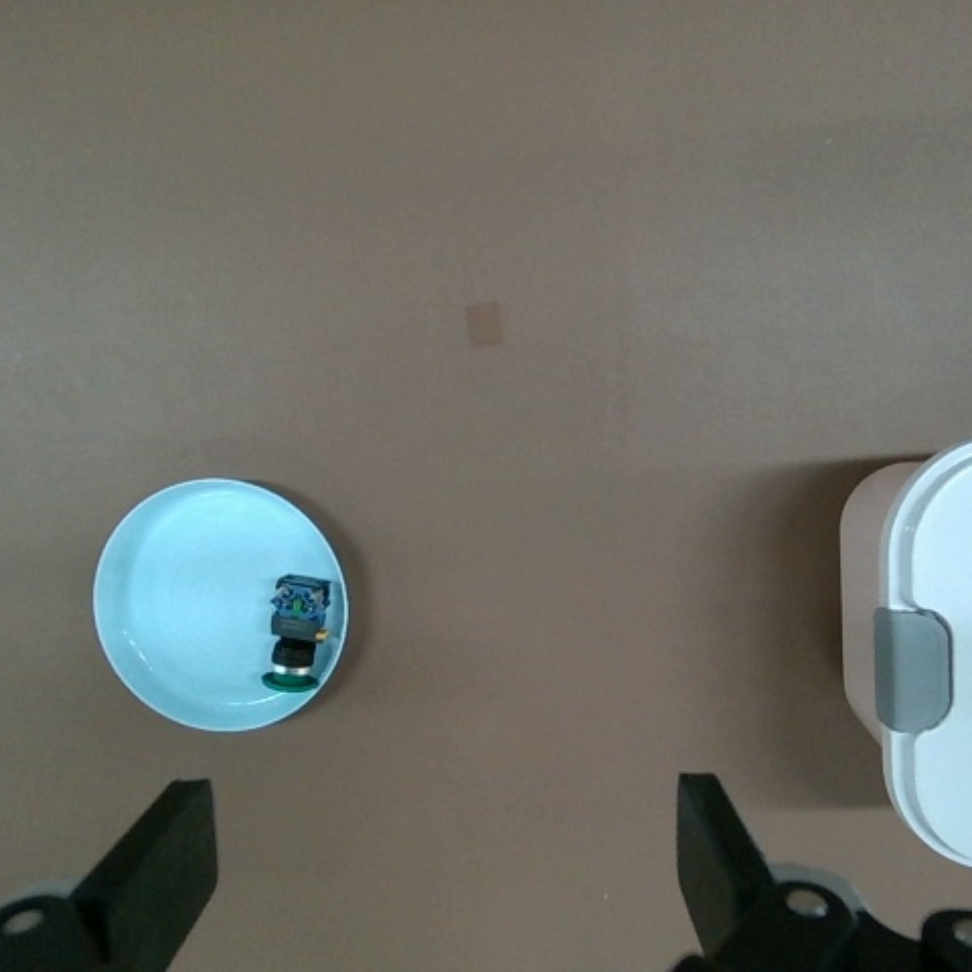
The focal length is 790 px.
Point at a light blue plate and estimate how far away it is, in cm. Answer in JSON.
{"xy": [195, 557], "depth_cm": 56.7}
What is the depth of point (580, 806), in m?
0.578
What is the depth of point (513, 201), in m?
0.539
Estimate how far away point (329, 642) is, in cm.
56.1
